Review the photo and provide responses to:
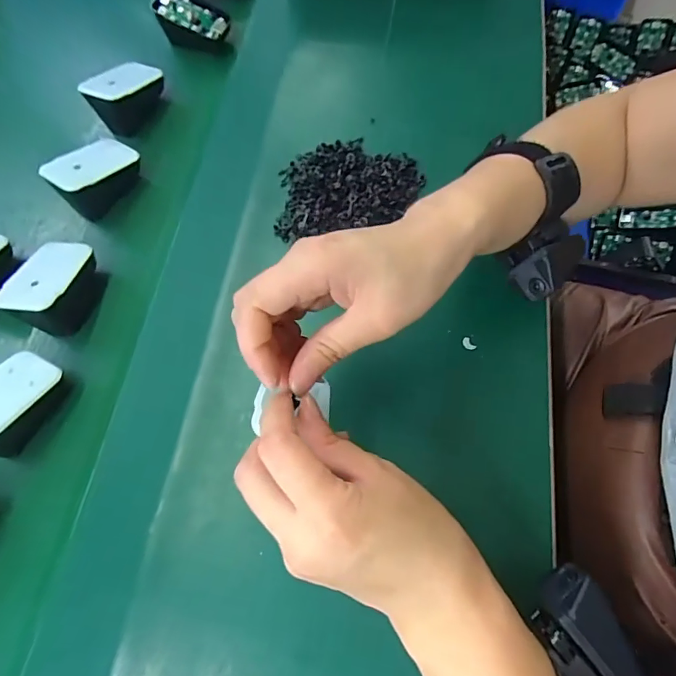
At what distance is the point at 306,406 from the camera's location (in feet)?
0.751

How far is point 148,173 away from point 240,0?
0.240m

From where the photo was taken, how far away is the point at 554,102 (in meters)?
0.635

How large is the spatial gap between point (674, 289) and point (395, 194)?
36.2cm

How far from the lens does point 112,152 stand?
377mm

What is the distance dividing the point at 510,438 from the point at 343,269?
18.3 cm

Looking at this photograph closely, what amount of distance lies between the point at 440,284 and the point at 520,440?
14.4 cm

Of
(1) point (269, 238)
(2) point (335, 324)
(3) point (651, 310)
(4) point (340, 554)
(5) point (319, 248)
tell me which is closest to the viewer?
(4) point (340, 554)

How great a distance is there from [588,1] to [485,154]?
33.97 inches

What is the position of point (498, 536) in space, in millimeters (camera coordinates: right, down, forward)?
(102, 125, 281)

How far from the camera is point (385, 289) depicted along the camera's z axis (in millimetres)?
214

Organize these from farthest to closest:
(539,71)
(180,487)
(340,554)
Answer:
(539,71), (180,487), (340,554)

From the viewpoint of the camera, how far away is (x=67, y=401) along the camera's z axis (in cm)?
34.0

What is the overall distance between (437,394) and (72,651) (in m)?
0.281

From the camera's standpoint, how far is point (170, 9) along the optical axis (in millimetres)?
439

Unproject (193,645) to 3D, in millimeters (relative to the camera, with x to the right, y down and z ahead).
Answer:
(-84, 179, 267)

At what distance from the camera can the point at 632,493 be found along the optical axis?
315 millimetres

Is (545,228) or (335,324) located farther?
(545,228)

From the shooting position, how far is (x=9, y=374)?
31.4cm

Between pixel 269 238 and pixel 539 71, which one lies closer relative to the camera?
pixel 269 238

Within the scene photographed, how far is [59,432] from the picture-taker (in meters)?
0.332

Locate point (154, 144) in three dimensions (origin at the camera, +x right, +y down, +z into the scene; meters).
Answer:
(-0.167, -0.177, 0.421)

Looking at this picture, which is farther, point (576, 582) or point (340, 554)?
point (576, 582)
